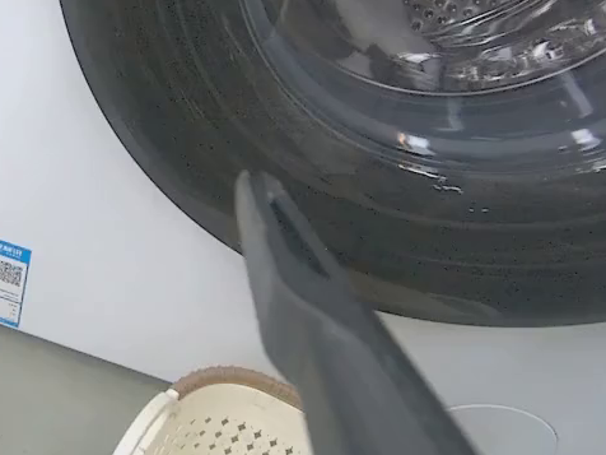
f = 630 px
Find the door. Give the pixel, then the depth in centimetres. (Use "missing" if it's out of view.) (175, 28), 35.4 centimetres
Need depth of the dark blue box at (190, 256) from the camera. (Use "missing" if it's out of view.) missing
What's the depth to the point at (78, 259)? ~50.4 centimetres
